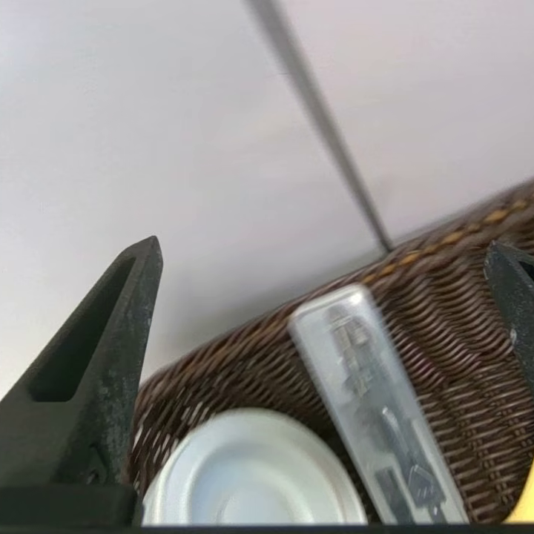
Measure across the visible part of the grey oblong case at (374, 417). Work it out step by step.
Physical span ≈ 3.8 cm
Edge pixels: (339, 434), (416, 398)
Apparent span = sqrt((416 - 339)^2 + (434 - 398)^2) = 85 px
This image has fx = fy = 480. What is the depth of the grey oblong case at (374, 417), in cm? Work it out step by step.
Distance = focal length * physical span / apparent span = 480 * 3.8 / 85 = 21.5 cm
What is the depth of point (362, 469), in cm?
21.9
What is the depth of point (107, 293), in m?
0.102
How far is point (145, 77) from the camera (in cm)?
13.8
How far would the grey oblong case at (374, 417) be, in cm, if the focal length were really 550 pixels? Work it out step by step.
Distance = focal length * physical span / apparent span = 550 * 3.8 / 85 = 24.6 cm
